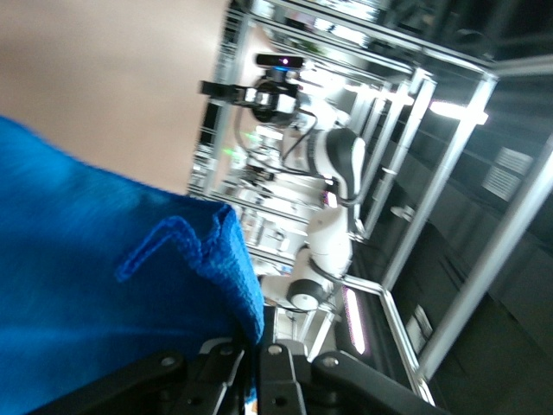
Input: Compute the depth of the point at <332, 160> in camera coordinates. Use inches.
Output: Seen from the camera, the point at <332, 160> lies at a depth of 25.0 in.
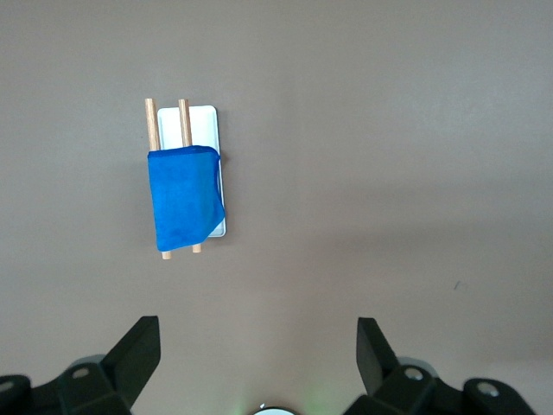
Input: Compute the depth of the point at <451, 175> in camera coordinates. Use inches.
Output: Seen from the camera, the point at <451, 175> lies at a depth of 24.5 in.
